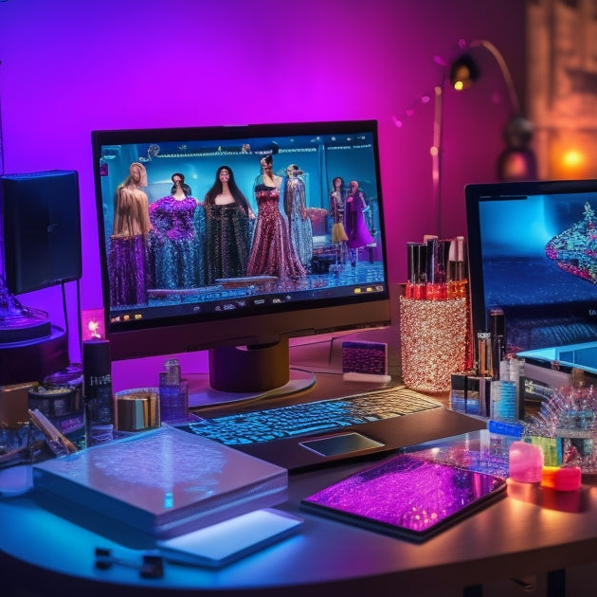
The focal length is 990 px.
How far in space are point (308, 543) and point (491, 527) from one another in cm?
21

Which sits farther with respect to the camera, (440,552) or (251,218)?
(251,218)

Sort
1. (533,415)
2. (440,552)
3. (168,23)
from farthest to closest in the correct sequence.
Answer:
(168,23) > (533,415) > (440,552)

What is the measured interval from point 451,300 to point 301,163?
0.36m

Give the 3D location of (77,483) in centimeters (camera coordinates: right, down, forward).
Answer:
(-26, 22, 116)

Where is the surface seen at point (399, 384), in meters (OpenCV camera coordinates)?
(0.19, 0.16, 1.82)

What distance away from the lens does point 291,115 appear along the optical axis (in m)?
2.05

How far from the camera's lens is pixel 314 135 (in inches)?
69.0

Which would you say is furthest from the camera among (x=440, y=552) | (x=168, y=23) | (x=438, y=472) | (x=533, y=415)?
(x=168, y=23)

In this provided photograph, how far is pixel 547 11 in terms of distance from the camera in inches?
94.6

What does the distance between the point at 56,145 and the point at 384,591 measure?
1.12 metres

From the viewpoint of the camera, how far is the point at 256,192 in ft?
5.59

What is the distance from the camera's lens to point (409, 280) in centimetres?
179

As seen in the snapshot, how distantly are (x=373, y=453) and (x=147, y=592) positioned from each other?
1.59ft

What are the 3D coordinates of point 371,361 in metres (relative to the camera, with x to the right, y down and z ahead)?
(0.14, 0.12, 1.84)

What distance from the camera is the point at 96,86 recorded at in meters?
1.83

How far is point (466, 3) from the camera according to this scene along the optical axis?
2260 millimetres

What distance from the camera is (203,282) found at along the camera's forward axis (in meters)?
1.67

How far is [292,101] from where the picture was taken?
6.73 feet

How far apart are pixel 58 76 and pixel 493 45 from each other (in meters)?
1.05

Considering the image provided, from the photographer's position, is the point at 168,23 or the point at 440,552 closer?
the point at 440,552

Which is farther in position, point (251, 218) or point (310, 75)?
point (310, 75)

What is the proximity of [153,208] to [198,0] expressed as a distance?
0.53 m
